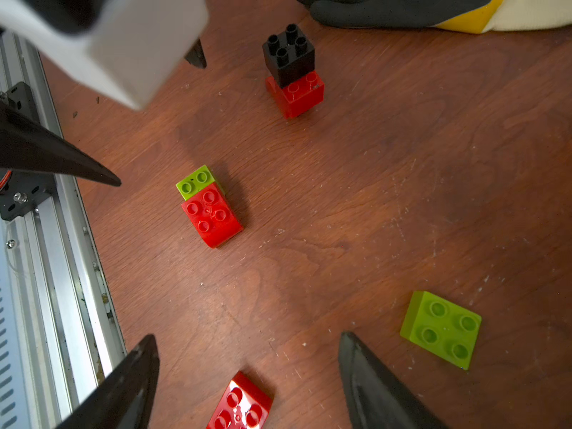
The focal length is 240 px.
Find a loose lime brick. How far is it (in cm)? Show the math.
Location: (442, 328)
Opposite edges: (431, 352), (453, 303)
Apparent span = √((453 − 431)² + (352 − 303)²) = 54 px
Real span ≈ 3.2 cm
Distance from the camera = focal length × real span / apparent span = 240 × 3.2 / 54 = 14.2 cm
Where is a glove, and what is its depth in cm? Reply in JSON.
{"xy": [439, 14], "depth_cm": 20.7}
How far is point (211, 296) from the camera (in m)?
0.21
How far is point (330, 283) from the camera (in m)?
0.19
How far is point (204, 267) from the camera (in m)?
0.21
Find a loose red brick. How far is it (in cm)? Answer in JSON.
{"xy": [241, 403], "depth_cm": 16.2}
